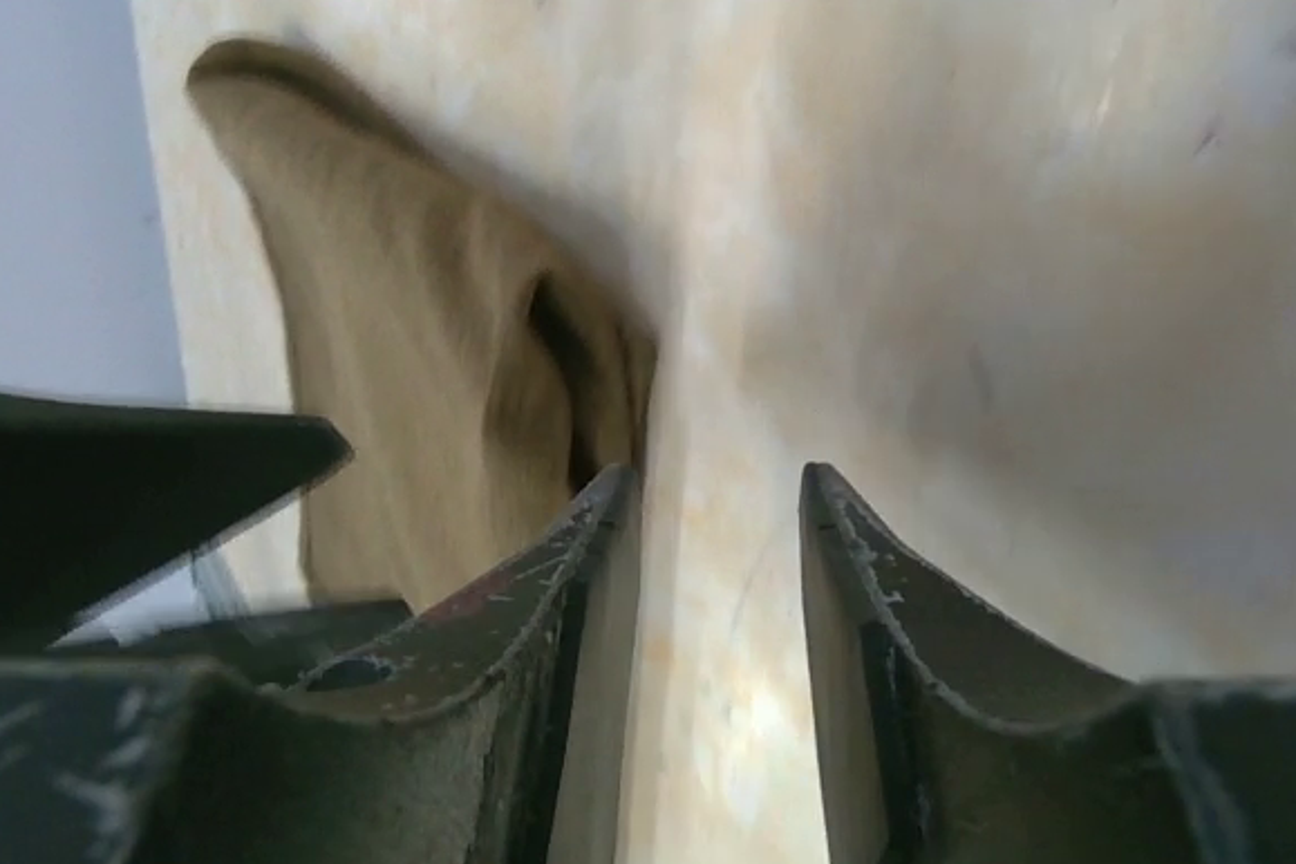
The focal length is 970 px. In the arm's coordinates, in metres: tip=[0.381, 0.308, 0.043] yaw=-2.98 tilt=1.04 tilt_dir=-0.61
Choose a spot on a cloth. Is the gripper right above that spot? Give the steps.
Cloth: at (471, 359)
Going straight down, the gripper lands at: (826, 452)
Offset right in the image ~ -0.081 m
Offset up in the image ~ 0.005 m
Image right, in the arm's axes = (cos(yaw), sin(yaw)) = (cos(-2.98), sin(-2.98)) = (-0.987, -0.161)
Image up, in the arm's axes = (-sin(yaw), cos(yaw)) = (0.161, -0.987)
Move = offset right * image right + offset up * image up = -0.081 * (-0.987, -0.161) + 0.005 * (0.161, -0.987) = (0.081, 0.008) m
Goal = tip + move = (0.381, 0.308) + (0.081, 0.008) = (0.462, 0.316) m
Length of the move = sqrt(0.081**2 + 0.008**2) = 0.081 m
Lined up (within 0.02 m)? 0.081 >= 0.02, so no
